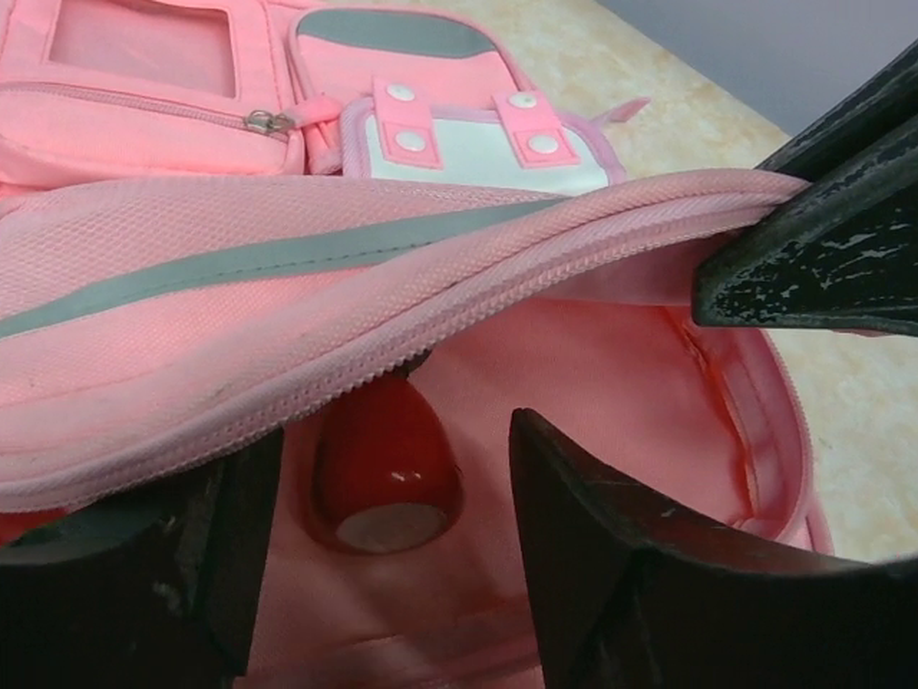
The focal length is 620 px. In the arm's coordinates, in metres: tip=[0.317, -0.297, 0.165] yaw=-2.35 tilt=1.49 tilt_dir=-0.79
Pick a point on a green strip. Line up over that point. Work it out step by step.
Green strip: pixel (356, 247)
Where the gripper would land: (390, 425)
Offset right in the picture ≈ -0.013 m
Offset up in the picture ≈ 0.025 m
Picture right, in the arm's axes = (cos(yaw), sin(yaw)) = (cos(-2.35), sin(-2.35)) = (-0.703, -0.711)
Picture up, in the arm's axes = (-sin(yaw), cos(yaw)) = (0.711, -0.703)
Move = offset right × picture right + offset up × picture up = -0.013 × (-0.703, -0.711) + 0.025 × (0.711, -0.703) = (0.027, -0.008) m
Target = tip + move = (0.317, -0.297) + (0.027, -0.008) = (0.344, -0.305) m
Distance to move = √(0.027² + (-0.008)²) = 0.028 m
Lined up before the move (within 0.02 m)? 0.028 ≥ 0.02, so no
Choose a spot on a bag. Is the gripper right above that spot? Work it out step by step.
Bag: pixel (230, 233)
Where the gripper would land: (390, 425)
Offset right in the picture ≈ -0.042 m
Offset up in the picture ≈ 0.029 m
Picture right, in the arm's axes = (cos(yaw), sin(yaw)) = (cos(-2.35), sin(-2.35)) = (-0.703, -0.711)
Picture up, in the arm's axes = (-sin(yaw), cos(yaw)) = (0.711, -0.703)
Move = offset right × picture right + offset up × picture up = -0.042 × (-0.703, -0.711) + 0.029 × (0.711, -0.703) = (0.050, 0.009) m
Target = tip + move = (0.317, -0.297) + (0.050, 0.009) = (0.367, -0.288) m
Distance to move = √(0.050² + 0.009²) = 0.051 m
Lined up (within 0.02 m)? 0.051 ≥ 0.02, so no
